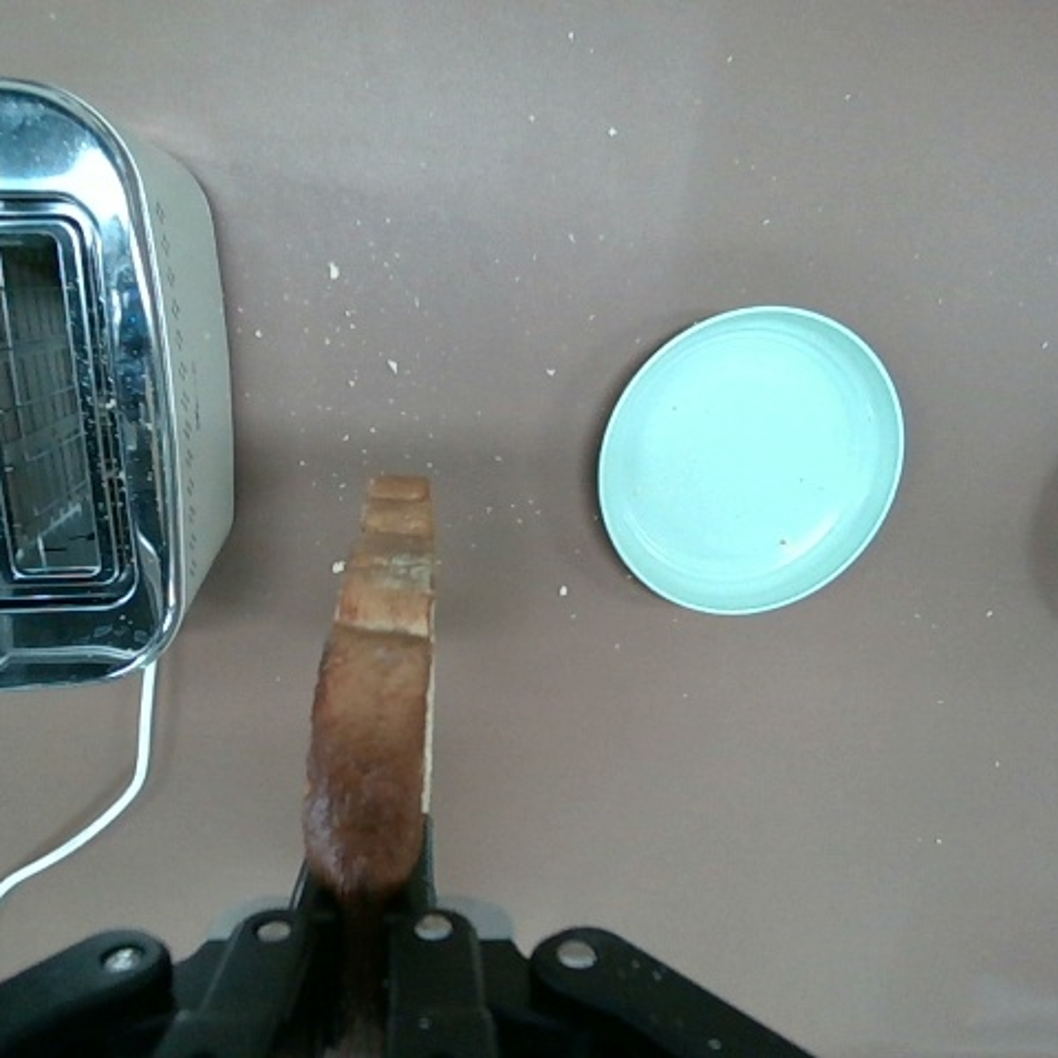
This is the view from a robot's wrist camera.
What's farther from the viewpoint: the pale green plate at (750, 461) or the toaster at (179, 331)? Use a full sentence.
Ranking the pale green plate at (750, 461) and the toaster at (179, 331) by depth, the farther comes out as the pale green plate.
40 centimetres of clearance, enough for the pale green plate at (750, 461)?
Yes.
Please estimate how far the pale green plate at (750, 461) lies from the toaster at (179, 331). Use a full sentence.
The segment joining the pale green plate at (750, 461) and the toaster at (179, 331) has a length of 37.0 centimetres.
